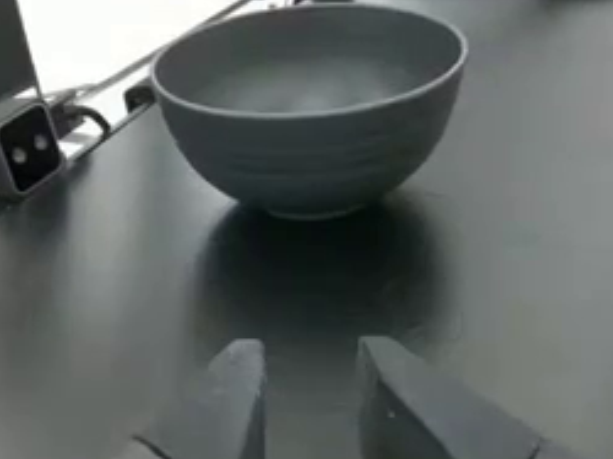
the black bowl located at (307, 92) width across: 125 millimetres
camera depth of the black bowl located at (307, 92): 439 millimetres
